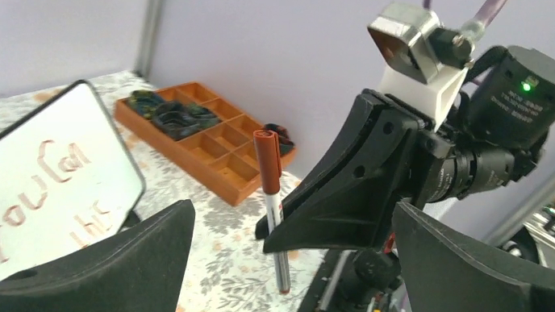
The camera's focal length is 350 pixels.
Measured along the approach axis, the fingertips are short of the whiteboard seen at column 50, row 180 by 171mm.
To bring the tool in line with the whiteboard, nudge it left.
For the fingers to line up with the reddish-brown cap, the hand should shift 17mm to the left.
